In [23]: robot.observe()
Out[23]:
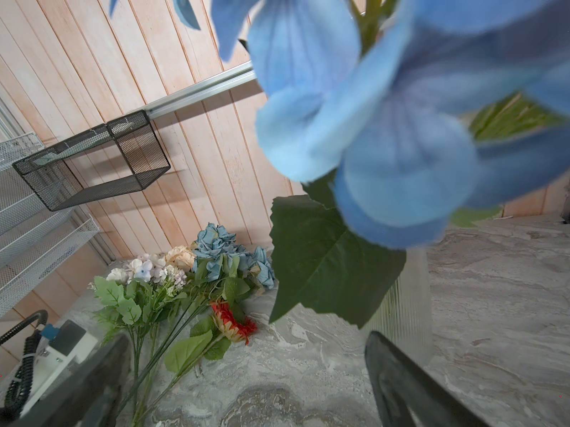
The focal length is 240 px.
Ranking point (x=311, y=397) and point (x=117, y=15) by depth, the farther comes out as point (x=117, y=15).
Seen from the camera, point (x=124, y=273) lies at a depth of 45.9 cm.
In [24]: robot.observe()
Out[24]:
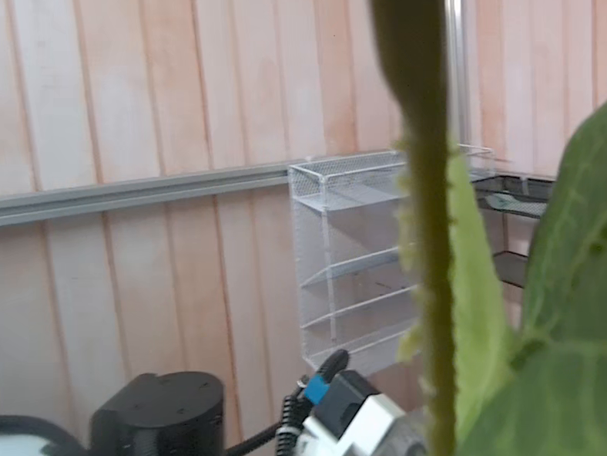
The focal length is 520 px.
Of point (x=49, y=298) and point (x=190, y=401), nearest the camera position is point (x=190, y=401).
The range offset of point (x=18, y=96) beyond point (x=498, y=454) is 66.2 cm.
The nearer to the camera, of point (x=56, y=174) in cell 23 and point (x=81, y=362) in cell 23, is point (x=81, y=362) in cell 23.
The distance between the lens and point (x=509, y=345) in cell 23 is 35.1 cm.
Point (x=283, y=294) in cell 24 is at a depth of 88.4 cm.
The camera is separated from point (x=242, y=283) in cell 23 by 48.7 cm.
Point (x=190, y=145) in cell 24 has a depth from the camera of 79.7 cm.
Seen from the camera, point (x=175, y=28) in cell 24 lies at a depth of 76.6 cm.
